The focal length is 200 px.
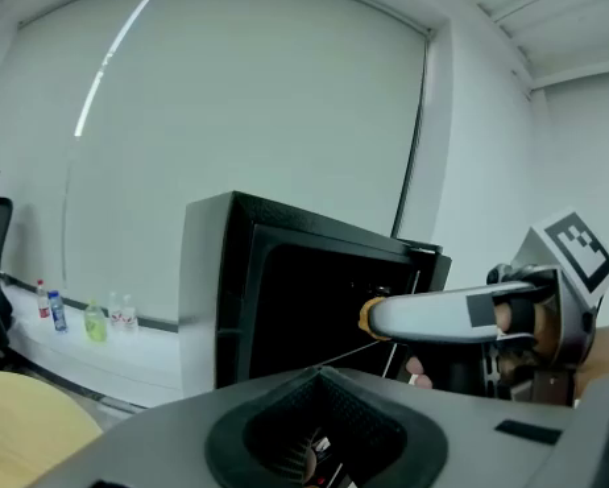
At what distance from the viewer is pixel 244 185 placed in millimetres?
860

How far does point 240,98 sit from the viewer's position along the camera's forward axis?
804mm

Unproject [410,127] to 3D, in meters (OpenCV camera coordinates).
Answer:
(0.589, -0.682, 0.989)

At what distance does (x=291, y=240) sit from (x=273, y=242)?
0.02 m

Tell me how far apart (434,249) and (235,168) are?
2.693 feet

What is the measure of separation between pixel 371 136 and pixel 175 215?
1.00 metres

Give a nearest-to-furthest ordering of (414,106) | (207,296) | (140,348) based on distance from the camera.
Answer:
(207,296) → (140,348) → (414,106)

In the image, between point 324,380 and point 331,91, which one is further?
point 331,91

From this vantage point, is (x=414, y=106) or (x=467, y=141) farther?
(x=414, y=106)

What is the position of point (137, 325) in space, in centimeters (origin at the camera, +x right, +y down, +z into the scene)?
(-83.6, 37.5, 77.6)

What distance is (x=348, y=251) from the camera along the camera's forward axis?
226mm

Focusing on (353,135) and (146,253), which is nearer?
(146,253)

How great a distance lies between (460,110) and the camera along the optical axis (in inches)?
30.68

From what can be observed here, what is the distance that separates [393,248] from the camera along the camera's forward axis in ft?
0.96

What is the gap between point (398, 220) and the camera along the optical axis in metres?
1.03

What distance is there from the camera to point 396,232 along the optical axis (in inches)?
40.73

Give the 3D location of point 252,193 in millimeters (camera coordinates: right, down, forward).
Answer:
(-230, -227, 872)

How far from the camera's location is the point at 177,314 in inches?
33.49

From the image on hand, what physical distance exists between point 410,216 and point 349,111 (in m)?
0.62

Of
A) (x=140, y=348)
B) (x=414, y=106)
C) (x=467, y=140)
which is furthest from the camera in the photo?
(x=414, y=106)

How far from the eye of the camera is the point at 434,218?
81.7 cm

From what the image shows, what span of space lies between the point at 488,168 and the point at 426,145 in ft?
1.24

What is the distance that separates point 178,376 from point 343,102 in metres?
1.45
